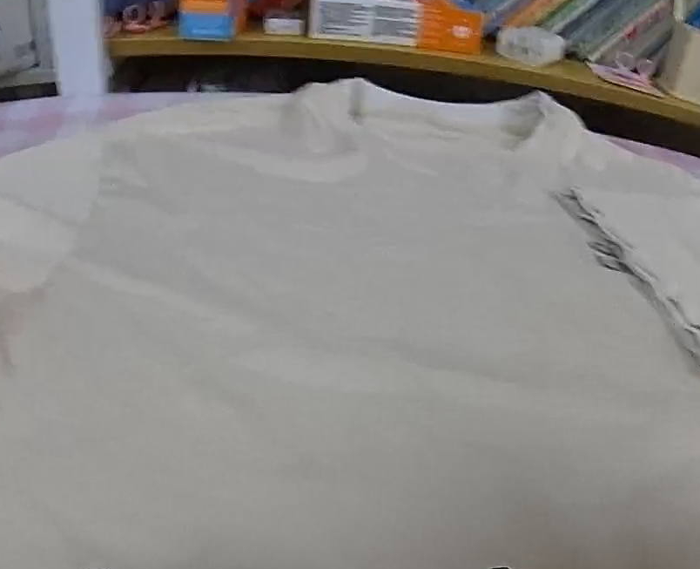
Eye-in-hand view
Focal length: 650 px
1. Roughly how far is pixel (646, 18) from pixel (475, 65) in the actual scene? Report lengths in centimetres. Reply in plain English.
The distance from pixel (646, 18) to pixel (475, 65) is 20.5 centimetres.
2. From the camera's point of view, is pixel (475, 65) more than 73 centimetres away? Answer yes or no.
no
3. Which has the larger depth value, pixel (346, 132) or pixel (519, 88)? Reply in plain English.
From the camera's viewpoint, the farther of pixel (346, 132) and pixel (519, 88) is pixel (519, 88).
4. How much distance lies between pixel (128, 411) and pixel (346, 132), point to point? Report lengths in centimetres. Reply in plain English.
The estimated distance from pixel (346, 132) to pixel (128, 411) is 28.0 centimetres.
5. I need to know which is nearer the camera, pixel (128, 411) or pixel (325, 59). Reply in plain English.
Between pixel (325, 59) and pixel (128, 411), the nearer to the camera turns out to be pixel (128, 411).
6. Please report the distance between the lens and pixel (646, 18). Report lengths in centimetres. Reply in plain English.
The camera is separated from pixel (646, 18) by 55.7 centimetres.
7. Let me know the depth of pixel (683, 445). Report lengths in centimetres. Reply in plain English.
Judging by eye, pixel (683, 445) is 24.5 centimetres from the camera.
